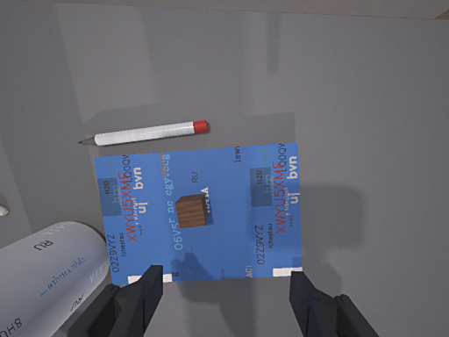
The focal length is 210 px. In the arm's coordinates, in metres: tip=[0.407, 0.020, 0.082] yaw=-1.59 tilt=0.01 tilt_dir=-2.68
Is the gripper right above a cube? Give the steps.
Cube: at (191, 211)
Going straight down, the gripper lands at: (227, 243)
Offset right in the image ≈ -0.029 m
Offset up in the image ≈ 0.036 m
Image right, in the arm's axes = (cos(yaw), sin(yaw)) = (cos(-1.59), sin(-1.59)) = (-0.019, -1.000)
Image up, in the arm's axes = (-sin(yaw), cos(yaw)) = (1.000, -0.019)
Move = offset right × image right + offset up × image up = -0.029 × (-0.019, -1.000) + 0.036 × (1.000, -0.019) = (0.037, 0.028) m
New position = tip + move = (0.407, 0.020) + (0.037, 0.028) = (0.444, 0.048) m
Length of the move = √(0.037² + 0.028²) = 0.046 m
Lined up (within 0.02 m)? 0.046 ≥ 0.02, so no
